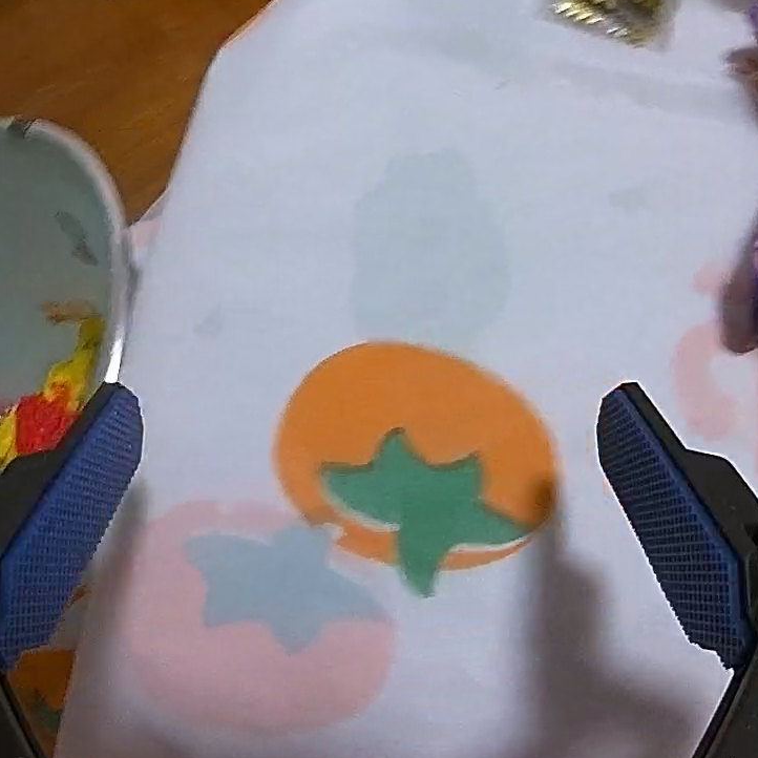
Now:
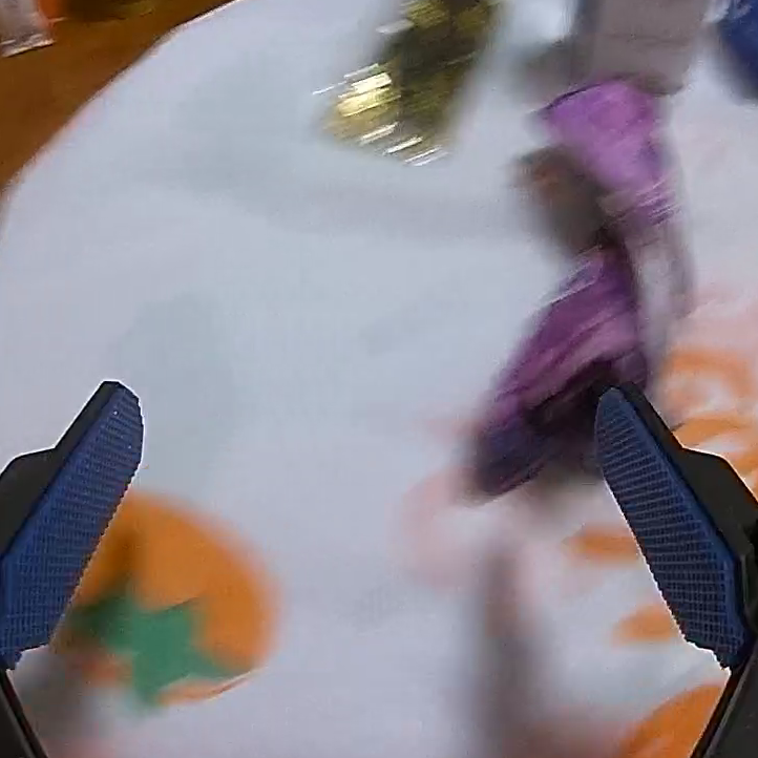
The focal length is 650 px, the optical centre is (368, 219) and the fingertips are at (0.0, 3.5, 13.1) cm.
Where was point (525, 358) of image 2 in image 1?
out of view
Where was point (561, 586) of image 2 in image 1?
out of view
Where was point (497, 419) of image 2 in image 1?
[750, 275]
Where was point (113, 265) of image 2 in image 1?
[355, 125]
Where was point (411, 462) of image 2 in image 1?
[678, 314]
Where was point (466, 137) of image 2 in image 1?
[676, 32]
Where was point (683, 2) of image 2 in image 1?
out of view
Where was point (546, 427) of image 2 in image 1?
out of view
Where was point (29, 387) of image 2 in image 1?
[275, 241]
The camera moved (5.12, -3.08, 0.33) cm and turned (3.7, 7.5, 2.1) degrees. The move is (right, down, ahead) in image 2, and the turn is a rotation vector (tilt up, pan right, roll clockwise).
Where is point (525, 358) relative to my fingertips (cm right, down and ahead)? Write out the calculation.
Same point in image 1: out of view, so can't triangulate
Estimated depth ~ 14.9 cm
Right of the camera ~ 3.7 cm
Down from the camera ~ 3.3 cm
From the fingertips = (right, down, depth) - fingertips = (3.7, 3.3, 14.9) - (0.0, 3.5, 13.1) = (3.7, -0.2, 1.8) cm
Would the fingertips close on that exact spot? no
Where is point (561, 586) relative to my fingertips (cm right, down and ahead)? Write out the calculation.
Same point in image 1: out of view, so can't triangulate
Estimated depth ~ 13.9 cm
Right of the camera ~ 4.8 cm
Down from the camera ~ 9.2 cm
From the fingertips = (right, down, depth) - fingertips = (4.8, 9.2, 13.9) - (0.0, 3.5, 13.1) = (4.8, 5.7, 0.8) cm
Would the fingertips close on that exact spot? no
